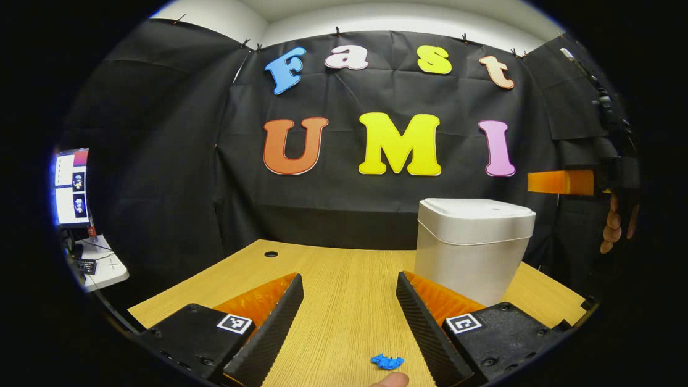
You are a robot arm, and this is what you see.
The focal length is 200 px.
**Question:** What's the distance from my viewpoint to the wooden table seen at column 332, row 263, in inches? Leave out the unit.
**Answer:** 22.5

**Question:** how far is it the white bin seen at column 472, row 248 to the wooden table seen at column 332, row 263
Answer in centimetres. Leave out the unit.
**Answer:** 43.6

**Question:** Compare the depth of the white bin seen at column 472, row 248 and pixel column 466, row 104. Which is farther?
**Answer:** pixel column 466, row 104

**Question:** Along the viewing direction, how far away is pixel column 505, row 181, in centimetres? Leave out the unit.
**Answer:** 63.8

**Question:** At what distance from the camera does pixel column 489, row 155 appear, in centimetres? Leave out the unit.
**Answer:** 64.8

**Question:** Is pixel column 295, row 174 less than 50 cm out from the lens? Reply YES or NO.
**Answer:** NO.

